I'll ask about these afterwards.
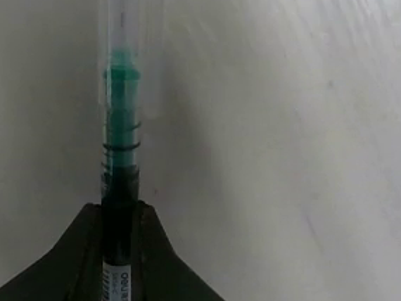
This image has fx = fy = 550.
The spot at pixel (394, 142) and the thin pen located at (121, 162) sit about 0.071 metres from each other.
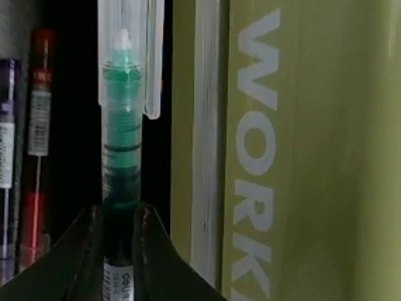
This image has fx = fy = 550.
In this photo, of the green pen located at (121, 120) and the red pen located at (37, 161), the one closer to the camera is the green pen.
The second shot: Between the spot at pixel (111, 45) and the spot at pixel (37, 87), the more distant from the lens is the spot at pixel (37, 87).
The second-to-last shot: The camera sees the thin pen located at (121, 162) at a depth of 0.132 metres.
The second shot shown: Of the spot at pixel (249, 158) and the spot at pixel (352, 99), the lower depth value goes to the spot at pixel (352, 99).
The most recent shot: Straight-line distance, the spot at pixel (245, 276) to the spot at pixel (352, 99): 0.063 metres.
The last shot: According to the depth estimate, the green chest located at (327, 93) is 0.133 metres from the camera.
